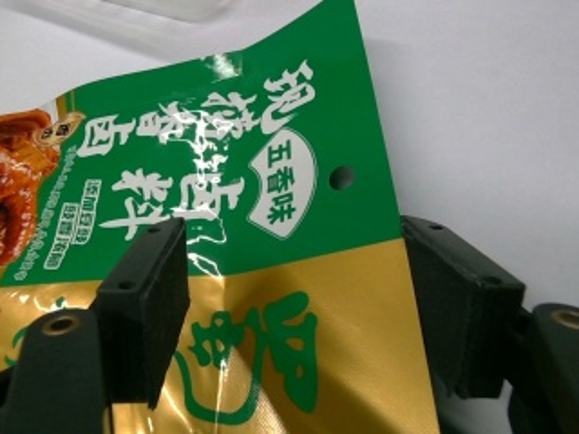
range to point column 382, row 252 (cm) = 9
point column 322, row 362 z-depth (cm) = 10
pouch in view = Yes.
